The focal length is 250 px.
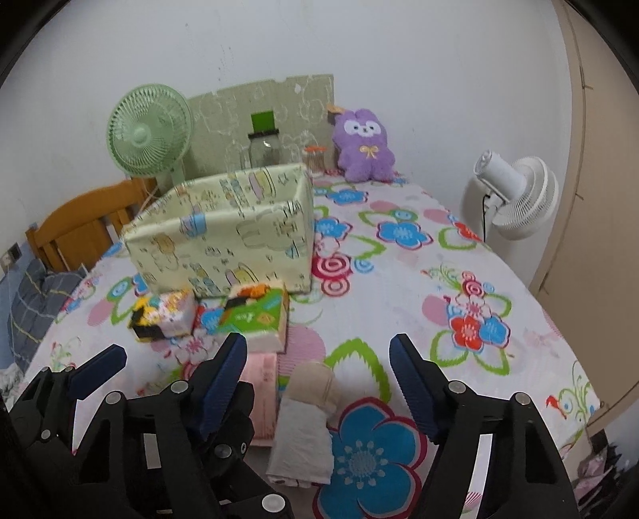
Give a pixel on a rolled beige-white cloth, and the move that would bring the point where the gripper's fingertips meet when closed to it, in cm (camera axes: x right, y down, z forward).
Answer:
[309,423], offset (-0.6, 5.5, 0.2)

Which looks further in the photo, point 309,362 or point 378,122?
point 378,122

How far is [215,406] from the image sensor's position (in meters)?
0.072

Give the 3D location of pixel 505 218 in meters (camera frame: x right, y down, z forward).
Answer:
(0.547, -0.162, 0.550)

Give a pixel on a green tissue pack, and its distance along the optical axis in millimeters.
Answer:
[259, 315], 186 millimeters

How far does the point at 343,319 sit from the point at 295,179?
202 millimetres

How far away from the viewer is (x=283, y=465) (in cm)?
10.4

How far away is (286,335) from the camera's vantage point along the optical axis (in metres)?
0.209

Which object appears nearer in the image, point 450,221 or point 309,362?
point 309,362

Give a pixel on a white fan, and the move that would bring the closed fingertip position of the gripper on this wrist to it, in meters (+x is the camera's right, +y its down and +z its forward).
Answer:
(515, 191), offset (0.566, -0.271, 0.377)

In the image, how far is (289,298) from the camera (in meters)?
0.245

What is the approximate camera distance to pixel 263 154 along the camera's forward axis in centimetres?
49.4

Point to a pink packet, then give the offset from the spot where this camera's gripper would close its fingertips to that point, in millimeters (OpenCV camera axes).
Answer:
(261, 383), offset (-41, 42, 32)

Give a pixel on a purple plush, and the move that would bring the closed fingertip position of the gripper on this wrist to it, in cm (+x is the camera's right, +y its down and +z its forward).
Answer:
[361,145], offset (10.0, -33.0, 37.5)

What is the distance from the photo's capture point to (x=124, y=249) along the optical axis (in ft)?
1.281

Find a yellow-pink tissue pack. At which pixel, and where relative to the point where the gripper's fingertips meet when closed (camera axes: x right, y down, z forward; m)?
[165,313], offset (-0.149, 0.002, 0.076)

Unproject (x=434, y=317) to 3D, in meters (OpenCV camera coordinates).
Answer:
(0.108, 0.040, 0.208)

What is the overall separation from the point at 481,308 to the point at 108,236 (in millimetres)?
1083

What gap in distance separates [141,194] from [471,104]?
1071 mm

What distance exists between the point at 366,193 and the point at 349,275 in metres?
0.270

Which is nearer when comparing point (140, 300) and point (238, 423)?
point (238, 423)

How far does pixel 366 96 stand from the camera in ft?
1.752

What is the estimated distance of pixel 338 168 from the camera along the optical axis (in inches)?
25.67
